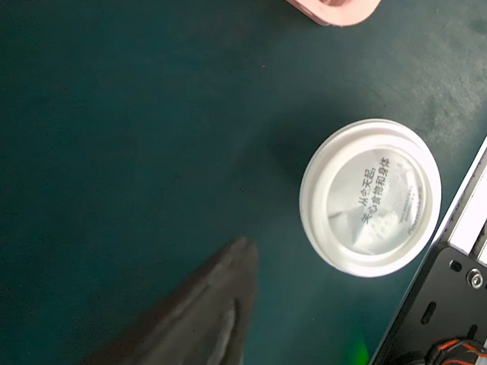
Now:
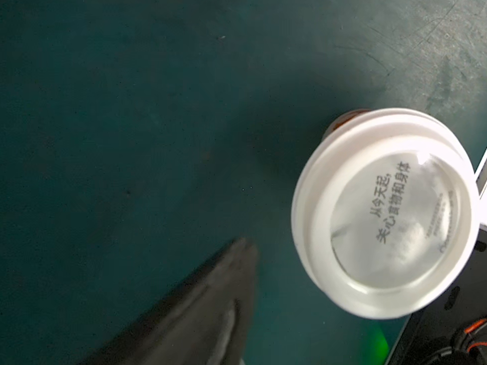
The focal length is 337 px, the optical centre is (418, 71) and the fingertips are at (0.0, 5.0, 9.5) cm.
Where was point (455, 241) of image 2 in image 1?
[420, 226]
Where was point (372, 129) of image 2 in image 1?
[363, 129]
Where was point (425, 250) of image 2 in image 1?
[397, 232]
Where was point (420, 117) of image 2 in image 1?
[401, 127]
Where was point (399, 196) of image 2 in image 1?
[380, 187]
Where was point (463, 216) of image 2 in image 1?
[427, 206]
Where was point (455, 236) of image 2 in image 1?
[420, 221]
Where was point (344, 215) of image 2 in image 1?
[338, 201]
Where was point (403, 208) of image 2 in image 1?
[383, 198]
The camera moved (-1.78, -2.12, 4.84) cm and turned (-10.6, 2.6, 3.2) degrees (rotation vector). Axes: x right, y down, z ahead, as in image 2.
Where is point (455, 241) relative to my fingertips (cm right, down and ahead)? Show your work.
In image 1: (420, 226)
Lens distortion: small
Without the rotation = (420, 226) rotated by (10.6, -2.6, -3.2) degrees = (411, 156)
Parallax in y = 156 − 241 = -85 px
Pixels from centre = 156 − 71 = 85 px
Depth = (focal length × move down − pixels from centre × move ahead) ÷ parallax = (337 × (-2.12) − 85 × 4.84) ÷ (-85) = (-714.44 − 411.4) ÷ (-85) = -1125.84 ÷ (-85) = 13.2 cm
Right of the camera ≈ 1.4 cm
Down from the camera ≈ 6.3 cm
Offset = (right, down, depth) − fingertips = (1.4, 6.3, 13.2) − (0.0, 5.0, 9.5) = (1.4, 1.3, 3.7) cm
If I closed now, would that point be between the fingertips? no
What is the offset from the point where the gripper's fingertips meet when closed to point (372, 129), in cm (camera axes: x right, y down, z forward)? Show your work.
In image 1: (363, 129)
Lens distortion: small
Without the rotation = (363, 129) rotated by (10.6, -2.6, -3.2) degrees = (350, 70)
Parallax in y = 70 − 129 = -59 px
Pixels from centre = 70 − 71 = -1 px
Depth = (focal length × move down − pixels from centre × move ahead) ÷ parallax = (337 × (-2.12) − (-1) × 4.84) ÷ (-59) = (-714.44 − (-4.84)) ÷ (-59) = -709.6 ÷ (-59) = 12.0 cm
Right of the camera = (x − centre x) × depth ÷ focal length = (372 − 418) × 12.0 ÷ 337 = -1.6 cm
Down from the camera = (y − centre y) × depth ÷ focal length = (129 − 71) × 12.0 ÷ 337 = 2.1 cm
Offset = (right, down, depth) − fingertips = (-1.6, 2.1, 12.0) − (0.0, 5.0, 9.5) = (-1.6, -2.9, 2.5) cm
If I closed now, would that point be between the fingertips? no
